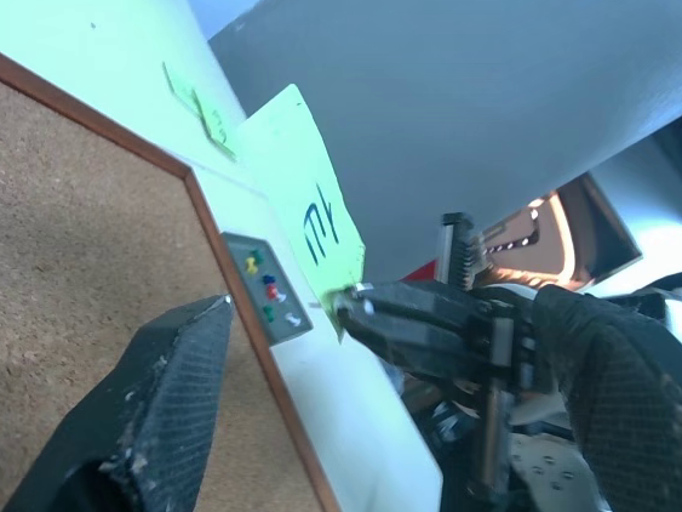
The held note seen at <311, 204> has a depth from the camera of 16.6 centimeters.
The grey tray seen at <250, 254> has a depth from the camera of 39.0 centimeters.
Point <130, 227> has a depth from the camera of 24.2 centimeters.
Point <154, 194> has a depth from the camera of 28.6 centimeters.
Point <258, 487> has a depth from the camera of 22.0 centimeters.
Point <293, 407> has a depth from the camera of 29.4 centimeters.
